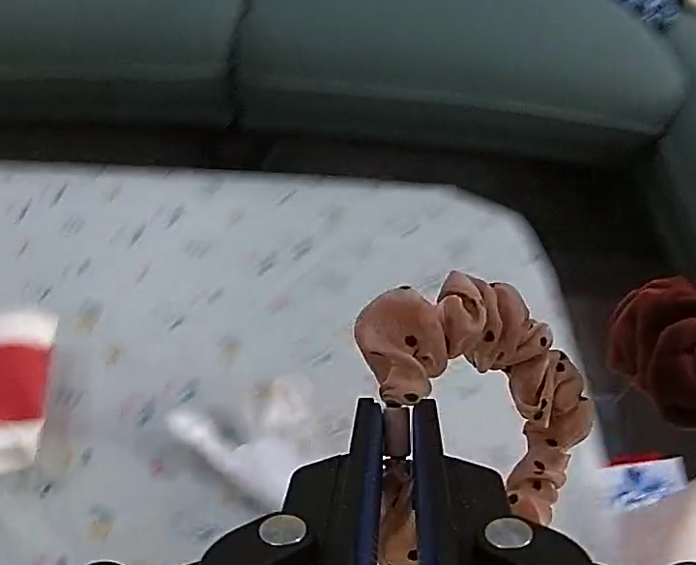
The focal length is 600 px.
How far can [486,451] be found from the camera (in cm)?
35.7

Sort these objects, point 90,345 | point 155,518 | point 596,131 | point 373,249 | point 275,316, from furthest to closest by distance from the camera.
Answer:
point 596,131, point 373,249, point 275,316, point 90,345, point 155,518

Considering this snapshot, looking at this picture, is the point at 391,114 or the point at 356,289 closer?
the point at 356,289

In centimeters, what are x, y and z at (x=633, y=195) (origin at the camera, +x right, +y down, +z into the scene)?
(62.0, -18.8, 118.4)

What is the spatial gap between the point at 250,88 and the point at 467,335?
708 mm

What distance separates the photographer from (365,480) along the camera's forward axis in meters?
0.094

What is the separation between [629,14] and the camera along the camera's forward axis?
0.875 m

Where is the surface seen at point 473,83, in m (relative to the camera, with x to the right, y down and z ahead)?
(0.170, -0.275, 0.777)

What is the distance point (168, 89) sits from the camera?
2.456 feet

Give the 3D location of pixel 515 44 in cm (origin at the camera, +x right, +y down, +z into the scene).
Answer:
(23.5, -33.8, 77.5)

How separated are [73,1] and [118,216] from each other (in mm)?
468

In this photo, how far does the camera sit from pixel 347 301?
40.7 centimetres

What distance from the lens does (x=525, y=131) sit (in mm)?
852

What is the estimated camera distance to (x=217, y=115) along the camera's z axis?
81.6 cm

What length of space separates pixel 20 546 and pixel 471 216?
40.3 cm

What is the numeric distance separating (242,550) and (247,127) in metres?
0.835

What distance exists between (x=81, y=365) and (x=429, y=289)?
24.4 centimetres

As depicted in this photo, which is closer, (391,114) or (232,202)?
(232,202)

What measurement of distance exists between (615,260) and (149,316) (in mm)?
975

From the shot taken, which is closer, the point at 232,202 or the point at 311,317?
the point at 311,317

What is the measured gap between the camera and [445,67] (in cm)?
76.2

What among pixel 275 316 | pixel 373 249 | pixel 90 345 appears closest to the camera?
pixel 90 345

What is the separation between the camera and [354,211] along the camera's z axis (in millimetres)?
457
